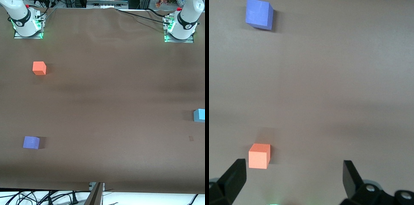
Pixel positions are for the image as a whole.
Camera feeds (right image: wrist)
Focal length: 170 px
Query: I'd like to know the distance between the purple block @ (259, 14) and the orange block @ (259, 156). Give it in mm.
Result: Somewhere around 431 millimeters.
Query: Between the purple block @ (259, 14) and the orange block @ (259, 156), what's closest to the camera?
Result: The purple block is closest.
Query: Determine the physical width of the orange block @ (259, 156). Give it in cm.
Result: Approximately 7.3 centimeters.
